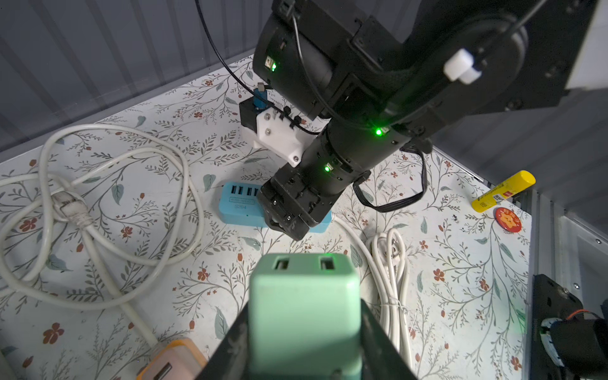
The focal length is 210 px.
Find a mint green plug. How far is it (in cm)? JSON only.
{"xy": [305, 297], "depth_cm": 6.8}
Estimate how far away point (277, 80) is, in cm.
14.8
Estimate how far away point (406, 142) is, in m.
0.141
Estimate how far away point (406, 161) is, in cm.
44.5
